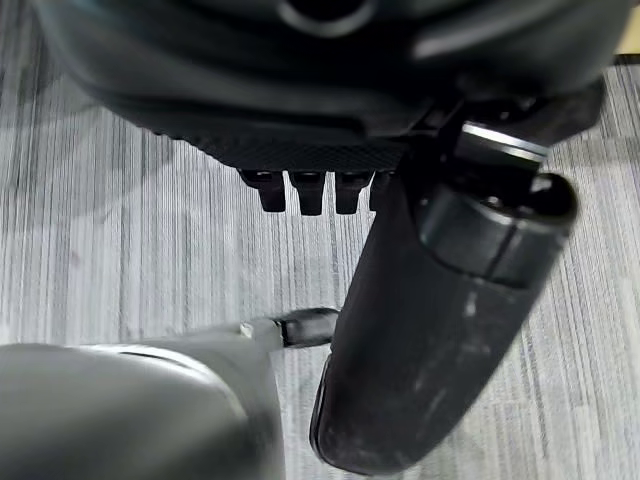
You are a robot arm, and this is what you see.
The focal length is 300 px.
Input: Estimate the distance from the camera to the surface at (236, 208). I need it in centimetres.
Output: 61.7
Input: What's the depth to the surface at (521, 142) (centimetres)?
Output: 5.2
Input: The surface at (66, 417) from the surface at (54, 449), distance (centimetres)?
Output: 1.1
Input: Please report the distance between the lens and the surface at (122, 135). I need it in centimetres.
Output: 64.4
Input: Identify the one closer to the camera: the surface at (54, 449) or the surface at (284, 289).
Output: surface at (54, 449)
